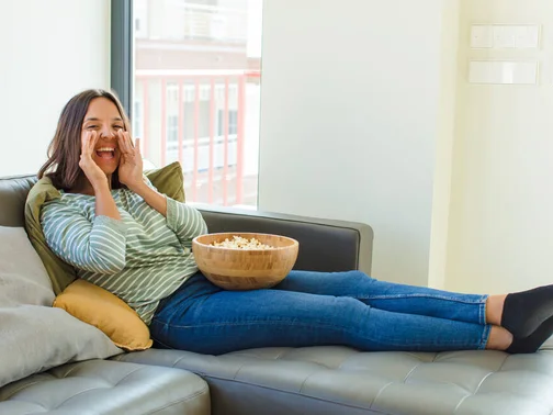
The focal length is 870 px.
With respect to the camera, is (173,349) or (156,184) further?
(156,184)

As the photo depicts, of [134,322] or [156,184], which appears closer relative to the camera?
[134,322]

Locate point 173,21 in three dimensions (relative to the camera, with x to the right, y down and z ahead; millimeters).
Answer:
(-440, -797, 3731)

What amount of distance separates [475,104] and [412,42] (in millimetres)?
328

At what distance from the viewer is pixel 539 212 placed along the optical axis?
302 centimetres

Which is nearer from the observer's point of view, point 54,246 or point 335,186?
point 54,246

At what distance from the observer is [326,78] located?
10.4 ft

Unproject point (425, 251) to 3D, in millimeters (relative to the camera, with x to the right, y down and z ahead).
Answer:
(524, 157, 3062)

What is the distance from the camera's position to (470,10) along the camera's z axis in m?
3.07

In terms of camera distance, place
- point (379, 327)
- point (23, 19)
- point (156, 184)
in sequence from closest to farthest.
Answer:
point (379, 327) < point (156, 184) < point (23, 19)

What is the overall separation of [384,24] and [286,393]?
153 cm

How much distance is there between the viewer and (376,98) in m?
3.09

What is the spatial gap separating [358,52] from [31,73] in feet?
4.23

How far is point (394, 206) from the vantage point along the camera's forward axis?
311cm

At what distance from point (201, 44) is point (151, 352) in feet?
5.81

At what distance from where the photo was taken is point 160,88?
12.6 ft

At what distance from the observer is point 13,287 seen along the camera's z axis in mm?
2150

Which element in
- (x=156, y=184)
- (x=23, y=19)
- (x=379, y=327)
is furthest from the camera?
(x=23, y=19)

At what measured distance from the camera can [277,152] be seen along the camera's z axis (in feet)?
10.8

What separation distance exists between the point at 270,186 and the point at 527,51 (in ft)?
3.46

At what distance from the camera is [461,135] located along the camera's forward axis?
10.3 feet

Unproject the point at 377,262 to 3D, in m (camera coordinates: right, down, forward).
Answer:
(0.37, 0.20, 3.14)

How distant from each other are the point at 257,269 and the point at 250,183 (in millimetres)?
1368
